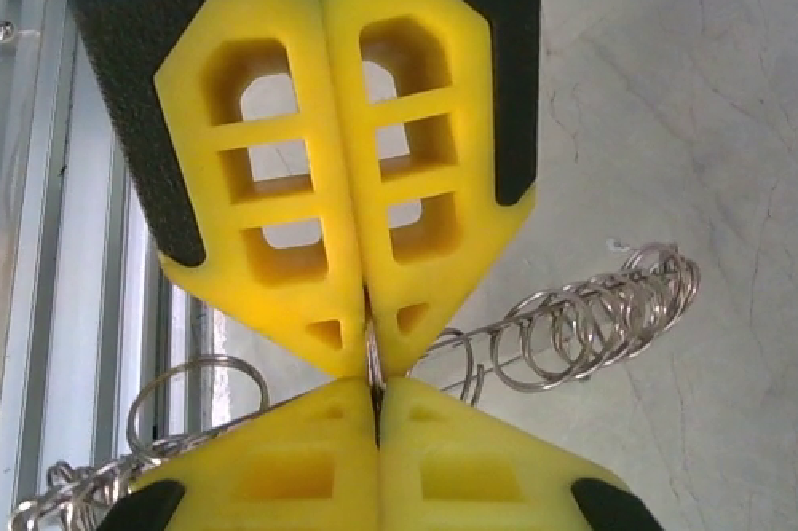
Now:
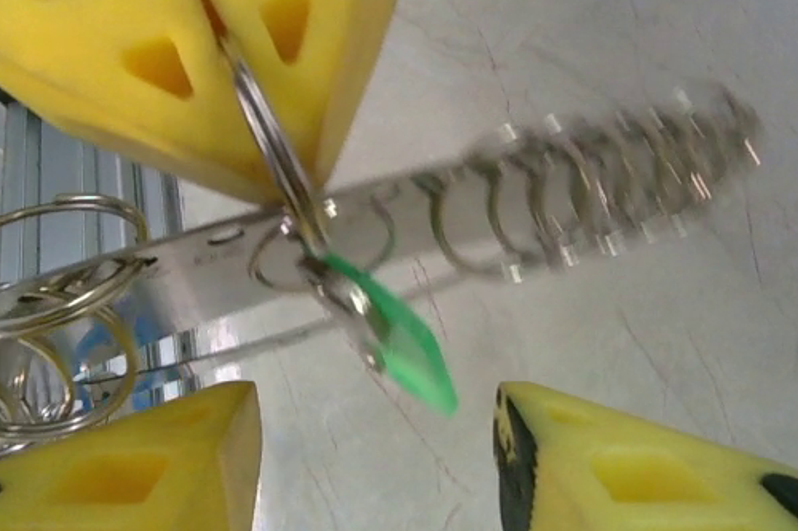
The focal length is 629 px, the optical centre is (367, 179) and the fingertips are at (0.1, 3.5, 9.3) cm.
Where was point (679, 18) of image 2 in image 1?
[746, 39]
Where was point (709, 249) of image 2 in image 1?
[712, 283]
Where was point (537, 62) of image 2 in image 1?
[592, 57]
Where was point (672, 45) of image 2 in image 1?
[732, 68]
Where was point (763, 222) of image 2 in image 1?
[769, 268]
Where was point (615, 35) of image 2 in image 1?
[677, 45]
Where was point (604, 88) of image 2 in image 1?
[652, 100]
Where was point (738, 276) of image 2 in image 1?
[731, 314]
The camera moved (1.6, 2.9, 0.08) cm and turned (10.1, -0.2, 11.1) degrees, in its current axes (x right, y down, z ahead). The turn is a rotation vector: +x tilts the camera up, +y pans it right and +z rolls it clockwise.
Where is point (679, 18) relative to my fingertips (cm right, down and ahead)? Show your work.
Same point in image 1: (746, 39)
Lens distortion: small
With the camera's turn undone = (746, 39) rotated by (-10.1, 0.2, -11.1) degrees = (714, 83)
Parallax in y = 83 - 18 = 65 px
Pixels from centre = 83 - 179 = -96 px
Depth = (focal length · move down - pixels from centre · move ahead) / parallax = (629 · 2.9 - (-96) · 0.08) / 65 = (1824.1 - (-7.68)) / 65 = 1831.78 / 65 = 28.2 cm
Right of the camera = (x - centre x) · depth / focal length = (679 - 367) · 28.2 / 629 = 14.0 cm
Down from the camera = (y - centre y) · depth / focal length = (18 - 179) · 28.2 / 629 = -7.2 cm
From the fingertips = (right, down, depth) - fingertips = (14.0, -7.2, 28.2) - (0.1, 3.5, 9.3) = (13.9, -10.7, 18.9) cm
Between the fingers? no
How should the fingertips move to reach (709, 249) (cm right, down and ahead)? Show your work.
Same point in image 1: (712, 283)
Lens distortion: small
With the camera's turn undone = (712, 283) rotated by (-10.1, 0.2, -11.1) degrees = (753, 328)
Parallax in y = 328 - 249 = 79 px
Pixels from centre = 328 - 179 = 149 px
Depth = (focal length · move down - pixels from centre · move ahead) / parallax = (629 · 2.9 - 149 · 0.08) / 79 = (1824.1 - 11.92) / 79 = 1812.18 / 79 = 22.9 cm
Right of the camera ≈ 12.6 cm
Down from the camera ≈ 2.6 cm
From the fingertips = (right, down, depth) - fingertips = (12.6, 2.6, 22.9) - (0.1, 3.5, 9.3) = (12.5, -0.9, 13.6) cm
Between the fingers? no
